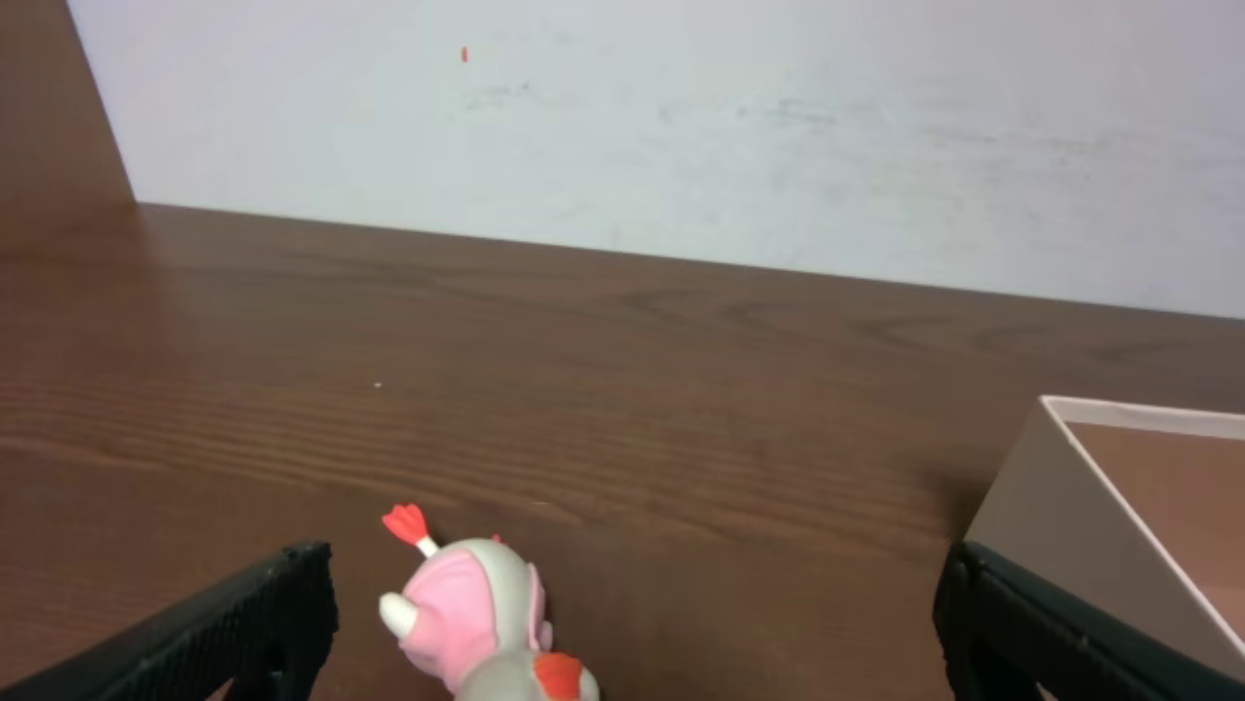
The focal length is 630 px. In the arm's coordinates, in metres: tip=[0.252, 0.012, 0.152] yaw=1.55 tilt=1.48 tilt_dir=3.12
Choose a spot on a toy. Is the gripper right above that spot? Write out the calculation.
Toy: pixel (477, 622)
Spot straight below the gripper: below the image
Gap right in the image: about -0.041 m
Gap up in the image: about 0.075 m
Image right, in the arm's axes = (cos(yaw), sin(yaw)) = (cos(1.55), sin(1.55)) = (0.021, 1.000)
Image up, in the arm's axes = (-sin(yaw), cos(yaw)) = (-1.000, 0.021)
Move = gap right * image right + gap up * image up = -0.041 * (0.021, 1.000) + 0.075 * (-1.000, 0.021) = (-0.076, -0.039) m
Target = tip + move = (0.252, 0.012) + (-0.076, -0.039) = (0.176, -0.027) m
Length of the move = sqrt((-0.076)^2 + (-0.039)^2) = 0.085 m
Lined up (within 0.02 m)? 0.085 >= 0.02, so no
